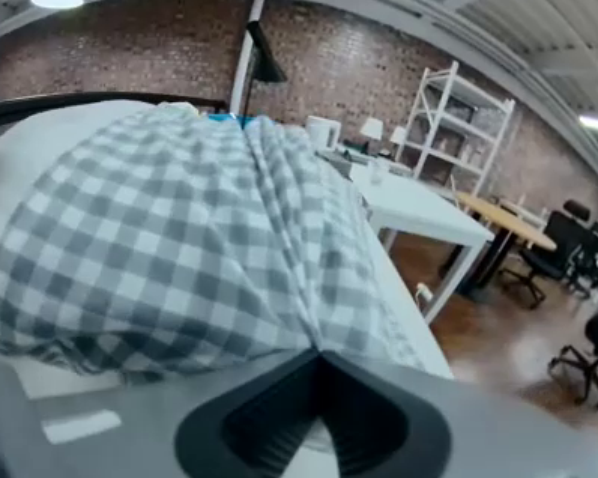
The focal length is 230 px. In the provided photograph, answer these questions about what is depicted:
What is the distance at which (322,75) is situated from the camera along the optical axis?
2369 millimetres

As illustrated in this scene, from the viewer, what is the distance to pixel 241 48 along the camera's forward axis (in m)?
2.24

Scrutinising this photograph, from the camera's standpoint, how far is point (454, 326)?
1.35 m

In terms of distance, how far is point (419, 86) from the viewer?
2.32 metres

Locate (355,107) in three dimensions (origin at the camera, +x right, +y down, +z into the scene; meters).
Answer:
(0.671, -1.632, 2.525)

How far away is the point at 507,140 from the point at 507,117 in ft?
3.21

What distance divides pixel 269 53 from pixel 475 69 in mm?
3294

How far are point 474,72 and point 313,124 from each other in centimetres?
292.8

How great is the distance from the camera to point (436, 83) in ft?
7.04

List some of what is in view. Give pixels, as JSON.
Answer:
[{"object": "checked pillowcase", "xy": [169, 245]}]

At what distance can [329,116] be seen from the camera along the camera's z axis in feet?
8.51

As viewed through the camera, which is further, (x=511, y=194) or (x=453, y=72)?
(x=511, y=194)

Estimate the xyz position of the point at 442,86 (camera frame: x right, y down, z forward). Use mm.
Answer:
(1705, -1884, 2143)

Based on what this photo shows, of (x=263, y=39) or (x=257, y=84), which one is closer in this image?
(x=263, y=39)

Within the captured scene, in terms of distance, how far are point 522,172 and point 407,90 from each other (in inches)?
97.97

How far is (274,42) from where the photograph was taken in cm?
219.4

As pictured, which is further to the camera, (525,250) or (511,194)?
(511,194)

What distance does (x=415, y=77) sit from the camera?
2.28 meters
